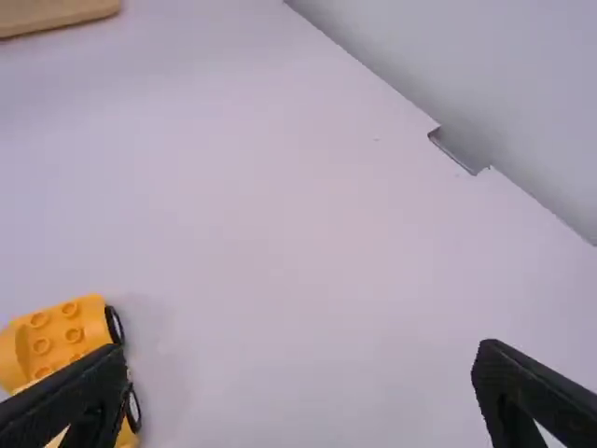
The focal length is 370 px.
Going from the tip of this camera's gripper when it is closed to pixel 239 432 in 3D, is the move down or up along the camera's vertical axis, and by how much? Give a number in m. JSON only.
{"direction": "down", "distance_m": 0.083}

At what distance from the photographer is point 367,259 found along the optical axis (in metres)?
0.29

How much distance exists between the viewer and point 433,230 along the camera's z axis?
312 millimetres

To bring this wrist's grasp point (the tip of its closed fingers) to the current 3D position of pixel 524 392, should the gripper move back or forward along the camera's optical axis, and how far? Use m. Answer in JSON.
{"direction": "back", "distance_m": 0.021}

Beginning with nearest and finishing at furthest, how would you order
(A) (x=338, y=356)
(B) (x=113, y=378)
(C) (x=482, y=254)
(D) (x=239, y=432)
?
1. (B) (x=113, y=378)
2. (D) (x=239, y=432)
3. (A) (x=338, y=356)
4. (C) (x=482, y=254)

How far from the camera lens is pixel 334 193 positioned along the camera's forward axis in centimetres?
31.8

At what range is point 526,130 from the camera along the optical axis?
1.148 feet

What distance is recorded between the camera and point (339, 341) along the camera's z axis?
247 millimetres

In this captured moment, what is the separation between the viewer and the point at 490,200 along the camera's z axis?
0.34 meters

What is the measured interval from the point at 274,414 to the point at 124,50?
1.264ft

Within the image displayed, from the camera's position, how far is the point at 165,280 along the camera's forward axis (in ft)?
0.83

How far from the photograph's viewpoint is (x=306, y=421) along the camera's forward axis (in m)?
0.22

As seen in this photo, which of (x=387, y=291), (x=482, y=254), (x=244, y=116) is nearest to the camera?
(x=387, y=291)

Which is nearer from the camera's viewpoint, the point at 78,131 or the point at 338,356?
the point at 338,356

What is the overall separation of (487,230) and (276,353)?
8.44 inches

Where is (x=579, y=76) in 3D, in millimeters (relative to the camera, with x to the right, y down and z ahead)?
(231, -126, 299)

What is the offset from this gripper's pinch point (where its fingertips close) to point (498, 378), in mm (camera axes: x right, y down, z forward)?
(45, 0, -12)

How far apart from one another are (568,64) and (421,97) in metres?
0.15

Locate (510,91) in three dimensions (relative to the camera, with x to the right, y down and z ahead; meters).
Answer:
(0.201, -0.130, 0.345)

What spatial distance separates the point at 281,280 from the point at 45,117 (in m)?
0.26

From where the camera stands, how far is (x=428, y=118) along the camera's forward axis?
0.40 meters

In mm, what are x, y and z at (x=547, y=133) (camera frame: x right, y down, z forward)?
(231, -88, 338)

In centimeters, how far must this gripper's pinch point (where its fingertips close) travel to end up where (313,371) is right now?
15.1

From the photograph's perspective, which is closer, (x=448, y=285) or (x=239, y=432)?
(x=239, y=432)

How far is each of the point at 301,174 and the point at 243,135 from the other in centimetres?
6.8

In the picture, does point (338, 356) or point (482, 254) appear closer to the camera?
point (338, 356)

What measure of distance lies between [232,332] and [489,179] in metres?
0.28
